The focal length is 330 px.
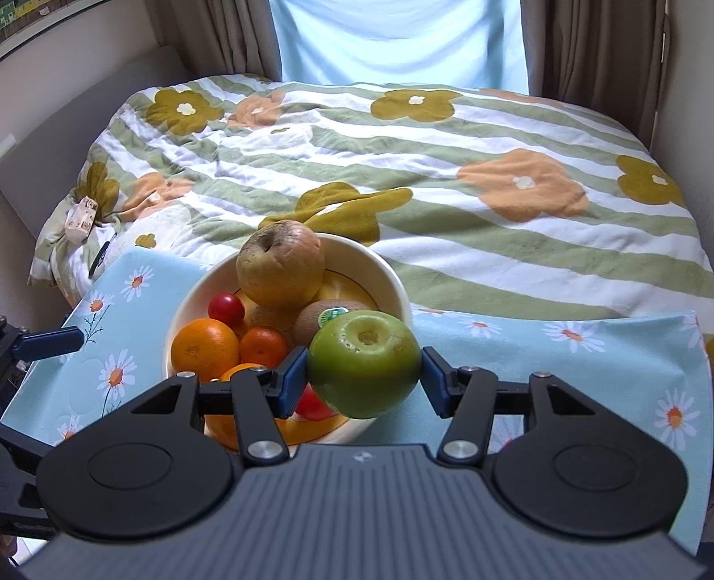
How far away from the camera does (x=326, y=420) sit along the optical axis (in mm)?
205

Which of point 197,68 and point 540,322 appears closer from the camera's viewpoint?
point 540,322

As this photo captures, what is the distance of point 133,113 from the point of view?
0.931 m

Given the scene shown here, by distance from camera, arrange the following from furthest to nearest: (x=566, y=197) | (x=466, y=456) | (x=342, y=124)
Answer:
(x=342, y=124) > (x=566, y=197) > (x=466, y=456)

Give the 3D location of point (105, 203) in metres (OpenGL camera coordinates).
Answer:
(-0.816, 0.226, -0.818)

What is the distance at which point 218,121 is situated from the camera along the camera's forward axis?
106.4 cm

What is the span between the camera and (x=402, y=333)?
4.98 inches

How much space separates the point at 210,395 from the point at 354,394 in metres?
0.053

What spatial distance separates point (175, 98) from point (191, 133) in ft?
0.757

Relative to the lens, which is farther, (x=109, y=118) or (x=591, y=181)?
(x=109, y=118)

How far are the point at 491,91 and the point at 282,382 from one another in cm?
117.9

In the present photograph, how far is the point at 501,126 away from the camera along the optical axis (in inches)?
30.38

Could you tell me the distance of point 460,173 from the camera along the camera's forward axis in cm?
67.7

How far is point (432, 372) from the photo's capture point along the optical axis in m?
0.111

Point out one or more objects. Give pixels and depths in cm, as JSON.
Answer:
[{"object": "green apple", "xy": [364, 364], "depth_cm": 11.6}, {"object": "flowered striped quilt", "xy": [446, 147], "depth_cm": 74.7}]

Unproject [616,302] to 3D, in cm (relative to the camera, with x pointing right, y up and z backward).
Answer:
(39.3, -4.4, -40.0)

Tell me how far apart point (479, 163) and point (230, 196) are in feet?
1.970

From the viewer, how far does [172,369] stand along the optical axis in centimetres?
22.4
